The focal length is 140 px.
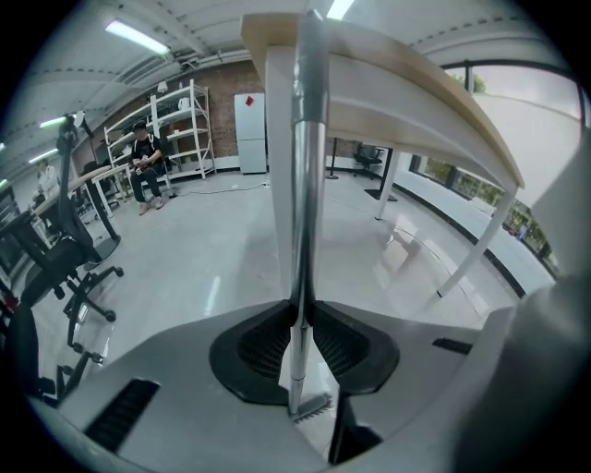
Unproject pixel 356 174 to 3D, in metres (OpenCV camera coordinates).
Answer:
(1.303, -1.366, 2.794)

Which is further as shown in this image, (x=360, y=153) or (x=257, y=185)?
(x=360, y=153)

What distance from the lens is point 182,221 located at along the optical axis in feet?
3.46

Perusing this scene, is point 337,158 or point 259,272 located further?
point 337,158

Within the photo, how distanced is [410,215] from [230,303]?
1845 millimetres

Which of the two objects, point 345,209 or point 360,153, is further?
point 360,153

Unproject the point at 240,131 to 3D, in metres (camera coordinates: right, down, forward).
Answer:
(-0.926, -1.698, 1.863)

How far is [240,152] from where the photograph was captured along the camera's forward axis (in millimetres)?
2079

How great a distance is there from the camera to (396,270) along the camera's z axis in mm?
715

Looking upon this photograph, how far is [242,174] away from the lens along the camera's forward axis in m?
2.39

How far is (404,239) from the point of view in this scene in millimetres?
955

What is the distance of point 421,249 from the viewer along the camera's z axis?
86.5 cm

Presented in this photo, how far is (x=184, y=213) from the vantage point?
115.9 cm

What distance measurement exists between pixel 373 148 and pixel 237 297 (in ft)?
11.16

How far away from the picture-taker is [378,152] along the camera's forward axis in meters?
2.45

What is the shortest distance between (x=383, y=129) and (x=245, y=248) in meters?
0.96

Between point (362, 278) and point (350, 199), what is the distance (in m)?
1.13
